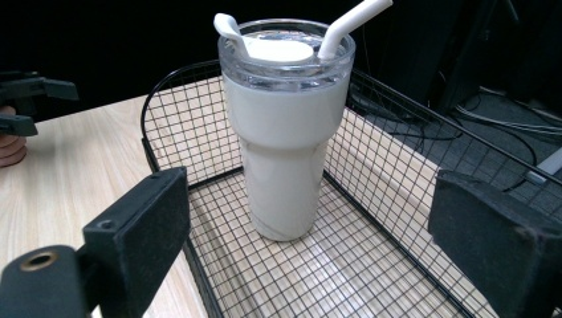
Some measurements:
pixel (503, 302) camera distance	6.7 cm
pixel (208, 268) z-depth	29.6 cm
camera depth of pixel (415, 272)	30.1 cm
